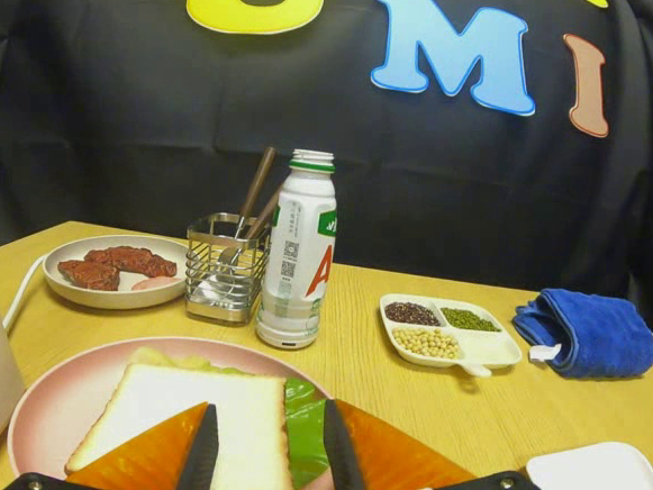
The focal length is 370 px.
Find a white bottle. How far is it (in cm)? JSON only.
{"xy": [299, 252], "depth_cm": 32.1}
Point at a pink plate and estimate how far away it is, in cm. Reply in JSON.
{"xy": [56, 416], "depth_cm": 18.4}
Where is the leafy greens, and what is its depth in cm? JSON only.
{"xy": [307, 433], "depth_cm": 20.3}
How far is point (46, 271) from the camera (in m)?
0.370
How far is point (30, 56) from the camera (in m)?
0.586
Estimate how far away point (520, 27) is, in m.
0.498
